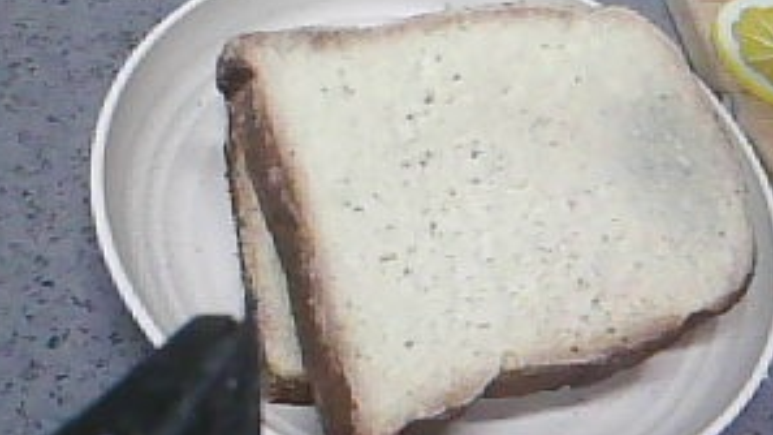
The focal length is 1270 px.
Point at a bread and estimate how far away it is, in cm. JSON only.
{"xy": [503, 194], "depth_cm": 33.3}
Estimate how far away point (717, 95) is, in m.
0.438
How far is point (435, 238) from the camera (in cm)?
31.7
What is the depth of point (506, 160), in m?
0.339
